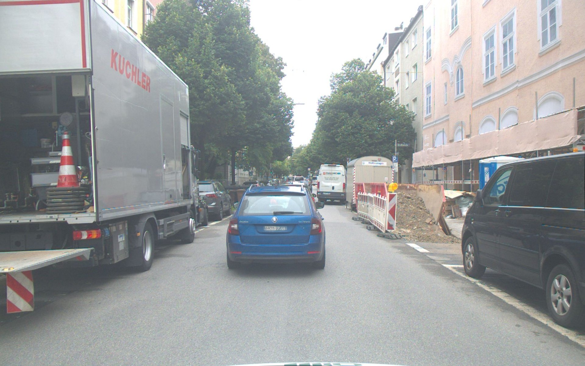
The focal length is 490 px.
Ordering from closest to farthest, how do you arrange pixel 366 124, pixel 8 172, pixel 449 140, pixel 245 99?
pixel 8 172 < pixel 245 99 < pixel 449 140 < pixel 366 124

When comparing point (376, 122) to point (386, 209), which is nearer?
point (386, 209)

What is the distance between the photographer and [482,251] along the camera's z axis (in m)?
8.04

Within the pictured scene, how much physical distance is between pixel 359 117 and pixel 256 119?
12.5 m

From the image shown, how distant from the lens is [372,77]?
4179 cm

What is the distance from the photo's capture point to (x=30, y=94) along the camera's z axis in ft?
27.9

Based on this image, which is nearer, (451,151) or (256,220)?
(256,220)

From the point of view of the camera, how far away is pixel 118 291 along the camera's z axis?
272 inches

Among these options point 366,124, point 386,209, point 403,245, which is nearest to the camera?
point 403,245

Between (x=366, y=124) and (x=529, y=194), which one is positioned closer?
(x=529, y=194)

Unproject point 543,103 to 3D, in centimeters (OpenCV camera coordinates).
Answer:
(845, -249, 1687)

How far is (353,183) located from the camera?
26.8m

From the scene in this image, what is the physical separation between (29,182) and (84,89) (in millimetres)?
2369

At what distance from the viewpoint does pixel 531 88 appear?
17.8 meters

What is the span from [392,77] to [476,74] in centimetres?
2936

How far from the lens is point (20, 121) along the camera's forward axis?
8.44 meters

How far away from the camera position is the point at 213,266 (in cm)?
906

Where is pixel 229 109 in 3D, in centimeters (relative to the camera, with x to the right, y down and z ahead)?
(-318, -318, 2323)

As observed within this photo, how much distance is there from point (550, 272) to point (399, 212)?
10.2 metres

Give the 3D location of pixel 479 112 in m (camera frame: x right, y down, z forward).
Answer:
(8.47, -3.01, 22.94)

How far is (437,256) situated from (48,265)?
780 centimetres

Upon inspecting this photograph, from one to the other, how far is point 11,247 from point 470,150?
63.2 feet

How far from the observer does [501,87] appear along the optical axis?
2057 centimetres
